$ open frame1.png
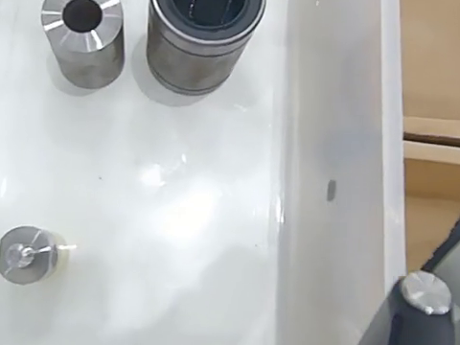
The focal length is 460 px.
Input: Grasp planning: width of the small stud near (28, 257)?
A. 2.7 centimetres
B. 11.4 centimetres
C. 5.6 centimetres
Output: A. 2.7 centimetres
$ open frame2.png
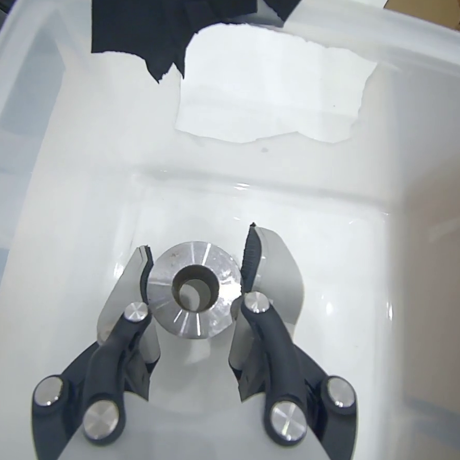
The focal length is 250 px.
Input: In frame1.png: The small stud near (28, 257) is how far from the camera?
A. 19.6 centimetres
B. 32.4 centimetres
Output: A. 19.6 centimetres
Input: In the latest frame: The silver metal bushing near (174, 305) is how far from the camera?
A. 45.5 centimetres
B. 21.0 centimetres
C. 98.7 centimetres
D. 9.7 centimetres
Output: D. 9.7 centimetres
